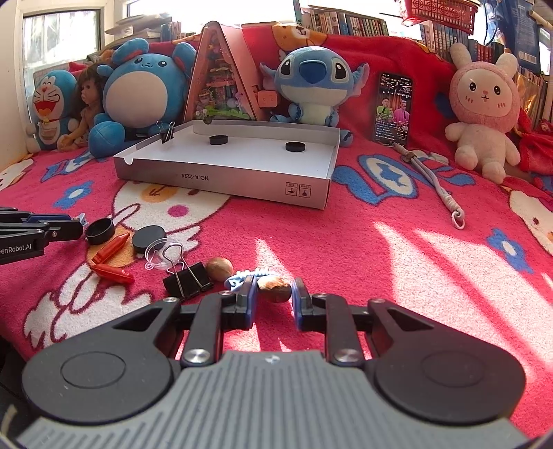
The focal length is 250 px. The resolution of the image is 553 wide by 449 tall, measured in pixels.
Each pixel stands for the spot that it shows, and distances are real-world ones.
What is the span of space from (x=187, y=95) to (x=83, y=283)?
43.0cm

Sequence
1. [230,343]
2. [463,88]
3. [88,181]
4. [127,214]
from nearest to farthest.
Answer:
[230,343]
[127,214]
[88,181]
[463,88]

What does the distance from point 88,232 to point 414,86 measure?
2.028 feet

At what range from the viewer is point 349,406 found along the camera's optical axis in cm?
3.9

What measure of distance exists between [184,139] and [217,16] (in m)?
0.523

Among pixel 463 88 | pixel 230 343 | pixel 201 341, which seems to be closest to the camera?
pixel 201 341

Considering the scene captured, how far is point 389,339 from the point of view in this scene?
0.063 meters

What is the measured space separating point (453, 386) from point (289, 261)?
0.172 m

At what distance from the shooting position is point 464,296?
0.529 feet

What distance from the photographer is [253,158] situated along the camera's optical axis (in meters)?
0.381

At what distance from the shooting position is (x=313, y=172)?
0.342 m

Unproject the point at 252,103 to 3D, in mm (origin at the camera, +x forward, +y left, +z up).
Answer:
(460, 39, 223)

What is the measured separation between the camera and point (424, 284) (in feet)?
0.581

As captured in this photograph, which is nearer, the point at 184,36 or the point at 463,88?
the point at 463,88

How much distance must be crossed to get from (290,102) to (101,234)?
0.406m

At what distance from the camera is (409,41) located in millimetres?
391

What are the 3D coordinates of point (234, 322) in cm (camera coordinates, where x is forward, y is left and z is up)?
(9.0, 1.4, -3.8)

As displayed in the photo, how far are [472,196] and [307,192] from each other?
265mm

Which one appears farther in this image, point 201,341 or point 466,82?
point 466,82

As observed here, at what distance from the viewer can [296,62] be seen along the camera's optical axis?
1.294ft

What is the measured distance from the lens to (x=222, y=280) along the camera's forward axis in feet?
0.602

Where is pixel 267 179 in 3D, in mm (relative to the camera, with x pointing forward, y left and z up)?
(263, 6, 42)

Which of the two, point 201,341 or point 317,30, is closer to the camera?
point 201,341
